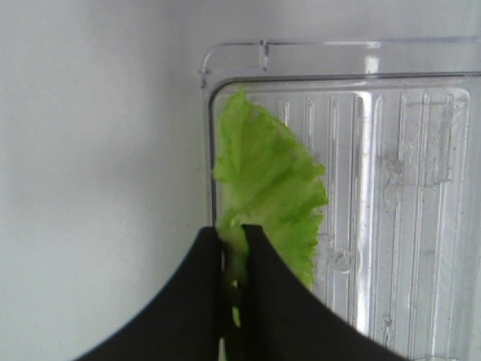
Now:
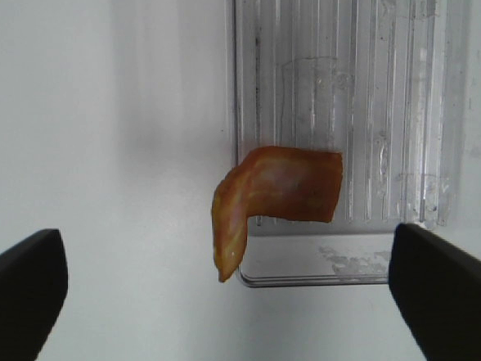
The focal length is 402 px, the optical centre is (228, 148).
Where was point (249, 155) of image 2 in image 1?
out of view
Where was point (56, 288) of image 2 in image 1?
on the gripper
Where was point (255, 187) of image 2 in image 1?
out of view
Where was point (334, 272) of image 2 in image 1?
out of view
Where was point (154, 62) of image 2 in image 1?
[104, 253]
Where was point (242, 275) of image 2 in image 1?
out of view
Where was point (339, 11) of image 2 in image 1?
[336, 180]
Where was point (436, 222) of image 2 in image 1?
out of view
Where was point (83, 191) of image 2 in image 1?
out of view
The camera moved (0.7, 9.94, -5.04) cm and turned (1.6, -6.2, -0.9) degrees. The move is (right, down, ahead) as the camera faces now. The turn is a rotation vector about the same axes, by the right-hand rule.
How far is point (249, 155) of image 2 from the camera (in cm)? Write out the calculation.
Same point in image 1: out of view, so can't triangulate
Depth ≈ 20.8 cm
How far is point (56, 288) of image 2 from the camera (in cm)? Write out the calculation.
Same point in image 1: it moves with the camera, so can't triangulate
Depth ≈ 11.4 cm
